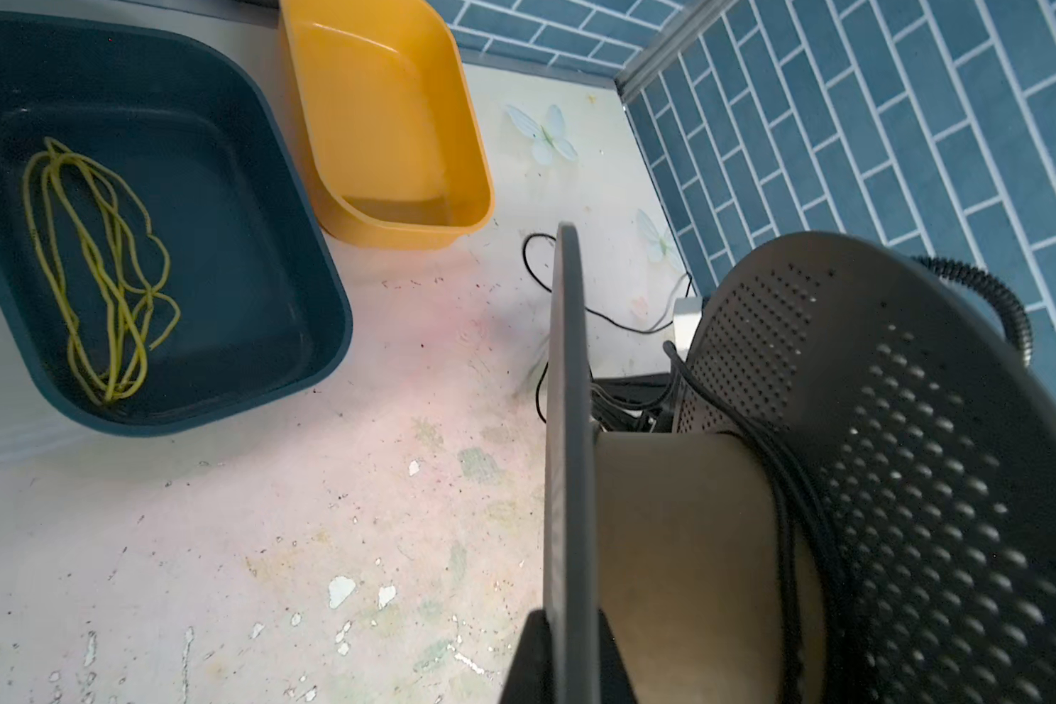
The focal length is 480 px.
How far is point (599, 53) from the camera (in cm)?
75.1
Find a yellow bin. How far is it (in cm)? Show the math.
Position in the image: (389, 152)
Edge pixels: (303, 115), (464, 75)
Apparent size = √((464 − 303)² + (115 − 75)²) = 166 px
Real size ≈ 16.0 cm
Depth = focal length × real size / apparent size = 480 × 16.0 / 166 = 46.3 cm
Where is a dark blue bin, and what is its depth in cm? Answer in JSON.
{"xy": [138, 96], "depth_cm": 34.3}
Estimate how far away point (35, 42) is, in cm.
28.6
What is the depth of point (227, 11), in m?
0.430
